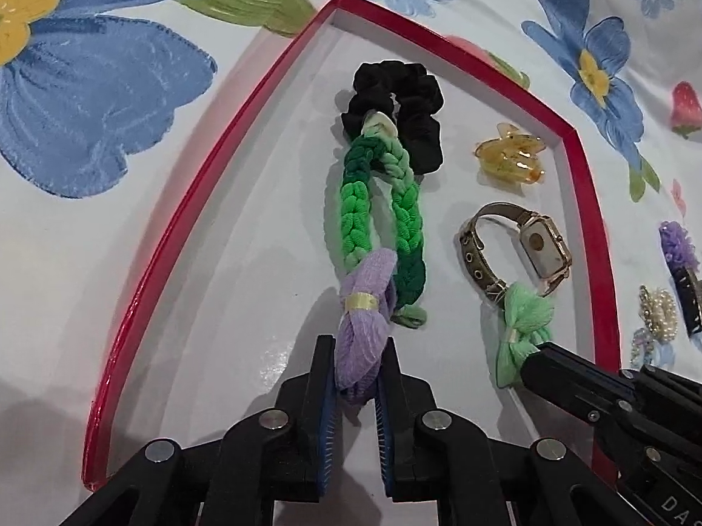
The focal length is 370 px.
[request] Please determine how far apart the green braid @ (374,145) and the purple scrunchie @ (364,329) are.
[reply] They're about 8.6 centimetres apart.
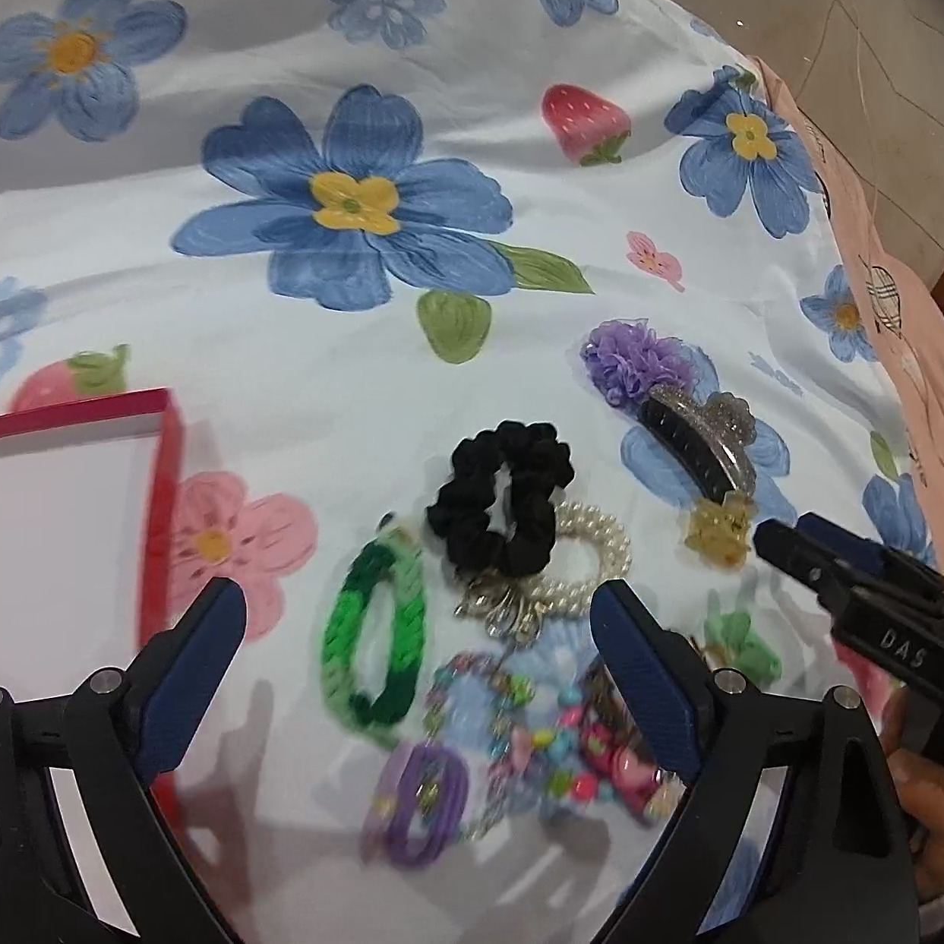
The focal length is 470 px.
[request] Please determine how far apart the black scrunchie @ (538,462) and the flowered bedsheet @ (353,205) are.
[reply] They're about 27.3 centimetres apart.
